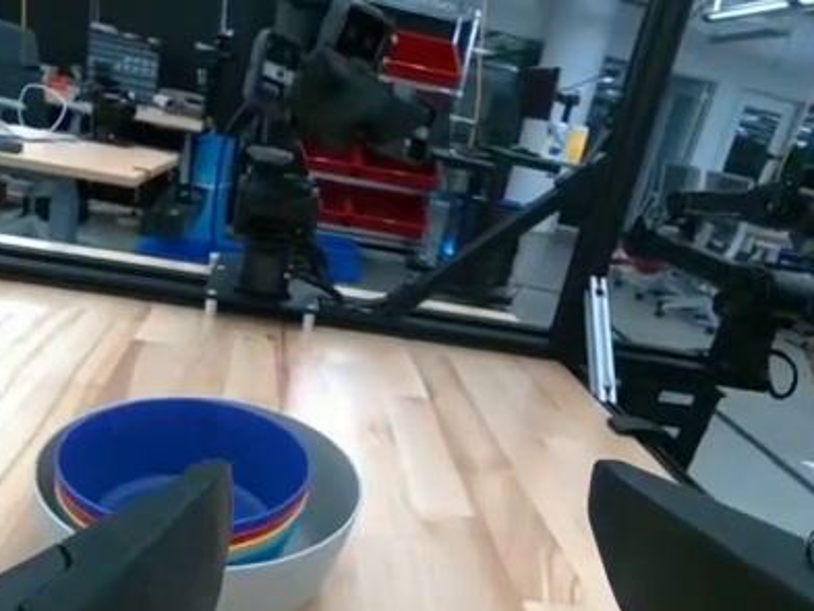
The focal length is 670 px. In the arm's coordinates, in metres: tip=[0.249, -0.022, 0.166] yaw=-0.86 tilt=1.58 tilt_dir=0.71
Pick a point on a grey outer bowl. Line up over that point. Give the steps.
Grey outer bowl: at (299, 558)
Where the gripper would land: below the image
Error right in the image ≈ -0.013 m
Error up in the image ≈ 0.149 m
Image right, in the arm's axes = (cos(yaw), sin(yaw)) = (cos(-0.86), sin(-0.86)) = (0.652, -0.758)
Image up, in the arm's axes = (-sin(yaw), cos(yaw)) = (0.758, 0.652)
Move = error right · image right + error up · image up = -0.013 · (0.652, -0.758) + 0.149 · (0.758, 0.652) = (0.104, 0.107) m
Target = tip + move = (0.249, -0.022) + (0.104, 0.107) = (0.353, 0.085) m
Distance to move = √(0.104² + 0.107²) = 0.149 m
Lined up before moving (within 0.02 m)? 0.149 ≥ 0.02, so no
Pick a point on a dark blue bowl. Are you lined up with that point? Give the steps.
Dark blue bowl: at (154, 440)
Where the gripper would land: below the image
Error right in the image ≈ -0.103 m
Error up in the image ≈ 0.245 m
Image right, in the arm's axes = (cos(yaw), sin(yaw)) = (cos(-0.86), sin(-0.86)) = (0.652, -0.758)
Image up, in the arm's axes = (-sin(yaw), cos(yaw)) = (0.758, 0.652)
Move = error right · image right + error up · image up = -0.103 · (0.652, -0.758) + 0.245 · (0.758, 0.652) = (0.119, 0.238) m
Target = tip + move = (0.249, -0.022) + (0.119, 0.238) = (0.368, 0.216) m
Distance to move = √(0.119² + 0.238²) = 0.266 m
Lined up (within 0.02 m)? 0.266 ≥ 0.02, so no
